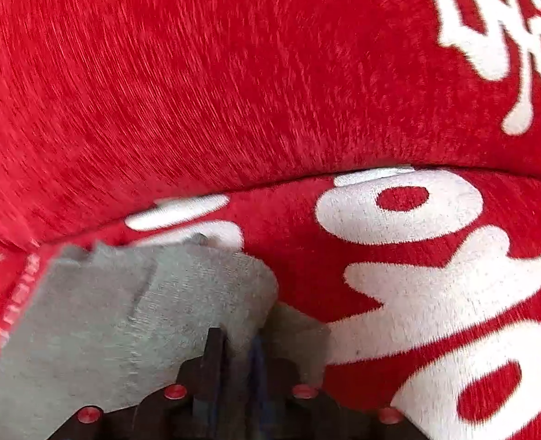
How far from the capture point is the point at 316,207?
0.19 m

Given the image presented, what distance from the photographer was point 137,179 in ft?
0.69

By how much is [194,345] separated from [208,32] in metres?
0.16

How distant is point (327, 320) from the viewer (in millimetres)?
141

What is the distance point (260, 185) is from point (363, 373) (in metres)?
0.16

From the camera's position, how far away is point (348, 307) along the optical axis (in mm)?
142

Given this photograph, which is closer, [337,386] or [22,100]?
[337,386]

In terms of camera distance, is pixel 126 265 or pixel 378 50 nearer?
pixel 378 50

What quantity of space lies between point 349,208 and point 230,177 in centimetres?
9.1

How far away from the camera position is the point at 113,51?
0.436 ft

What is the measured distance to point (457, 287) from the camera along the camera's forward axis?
0.13 meters

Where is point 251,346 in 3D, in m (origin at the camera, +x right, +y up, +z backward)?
(-0.007, -0.052, -0.108)

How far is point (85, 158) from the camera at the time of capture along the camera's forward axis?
18.8cm

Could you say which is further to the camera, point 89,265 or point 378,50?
point 89,265

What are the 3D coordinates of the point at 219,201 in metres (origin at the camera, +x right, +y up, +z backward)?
(-0.042, 0.016, -0.236)

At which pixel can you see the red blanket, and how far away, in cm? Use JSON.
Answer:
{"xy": [199, 67], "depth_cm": 14.3}

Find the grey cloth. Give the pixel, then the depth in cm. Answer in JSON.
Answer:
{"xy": [97, 321], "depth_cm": 14.4}

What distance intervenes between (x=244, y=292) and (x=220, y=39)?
13.4 cm

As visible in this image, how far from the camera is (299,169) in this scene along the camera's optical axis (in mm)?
203
